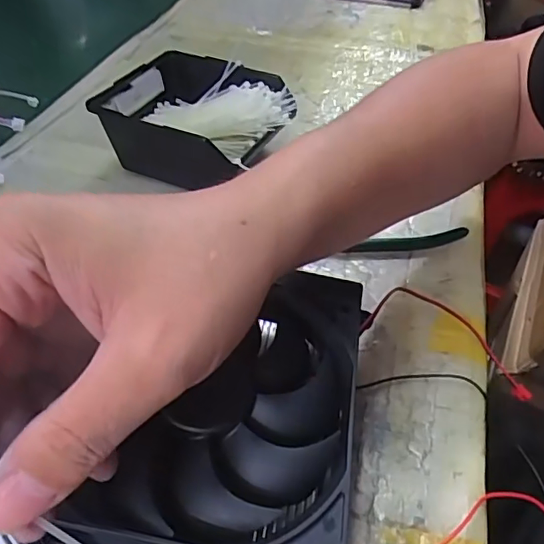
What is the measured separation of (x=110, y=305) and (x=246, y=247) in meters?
0.044

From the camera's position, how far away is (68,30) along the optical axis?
65.04 inches

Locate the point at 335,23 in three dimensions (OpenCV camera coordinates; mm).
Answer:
(83, -328, 696)

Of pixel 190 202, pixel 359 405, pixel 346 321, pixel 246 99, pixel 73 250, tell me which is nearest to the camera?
pixel 73 250

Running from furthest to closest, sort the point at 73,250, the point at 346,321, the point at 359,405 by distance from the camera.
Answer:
1. the point at 359,405
2. the point at 346,321
3. the point at 73,250

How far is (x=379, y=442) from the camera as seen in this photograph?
0.282 metres

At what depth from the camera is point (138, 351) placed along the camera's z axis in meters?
0.143

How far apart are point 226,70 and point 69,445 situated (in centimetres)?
38.9

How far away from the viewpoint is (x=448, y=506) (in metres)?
0.260

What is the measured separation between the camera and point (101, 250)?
14.9 cm

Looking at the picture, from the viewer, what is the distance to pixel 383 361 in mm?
319

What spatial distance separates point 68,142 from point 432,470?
40.7 cm

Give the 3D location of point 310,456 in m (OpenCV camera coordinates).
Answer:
(0.015, 0.070, 0.199)

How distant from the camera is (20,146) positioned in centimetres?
47.3

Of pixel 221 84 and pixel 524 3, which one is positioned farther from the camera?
pixel 524 3

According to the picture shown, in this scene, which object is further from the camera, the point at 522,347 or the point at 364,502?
the point at 522,347

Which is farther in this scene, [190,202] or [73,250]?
[190,202]

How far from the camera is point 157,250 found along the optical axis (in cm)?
15.4

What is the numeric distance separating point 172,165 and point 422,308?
8.52 inches

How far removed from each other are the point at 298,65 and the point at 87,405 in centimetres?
54.9

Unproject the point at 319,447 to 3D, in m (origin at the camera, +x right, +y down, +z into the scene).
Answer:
(0.018, 0.067, 0.201)

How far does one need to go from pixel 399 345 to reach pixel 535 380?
0.475 meters

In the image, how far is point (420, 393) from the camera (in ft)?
1.000
